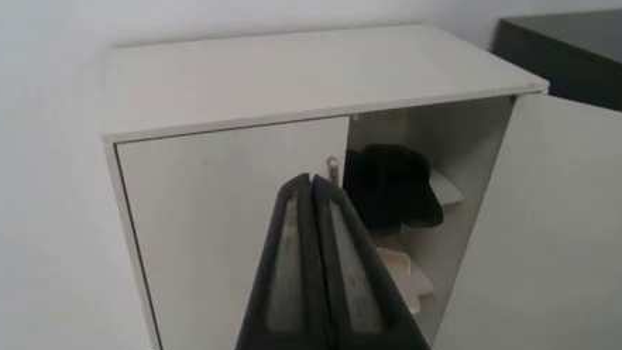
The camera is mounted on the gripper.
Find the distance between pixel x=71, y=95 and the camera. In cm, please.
~71.9 cm.
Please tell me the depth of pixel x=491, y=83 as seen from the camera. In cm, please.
~60.8 cm.
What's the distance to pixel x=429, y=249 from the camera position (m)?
~0.932 m.
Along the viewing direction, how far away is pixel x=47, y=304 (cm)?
~90.8 cm.
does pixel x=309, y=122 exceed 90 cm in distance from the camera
No.
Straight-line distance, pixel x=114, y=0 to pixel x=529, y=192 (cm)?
~66.7 cm.
